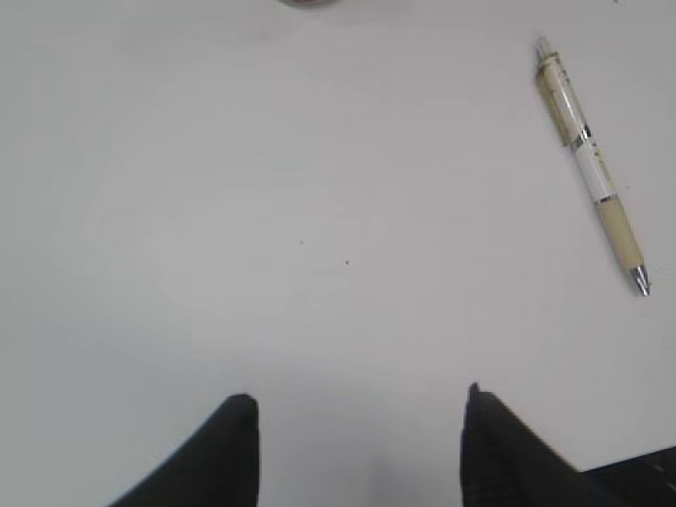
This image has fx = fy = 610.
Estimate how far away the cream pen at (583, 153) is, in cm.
32.9
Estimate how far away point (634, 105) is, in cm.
33.8
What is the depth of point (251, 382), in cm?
30.5
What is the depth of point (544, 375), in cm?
31.7
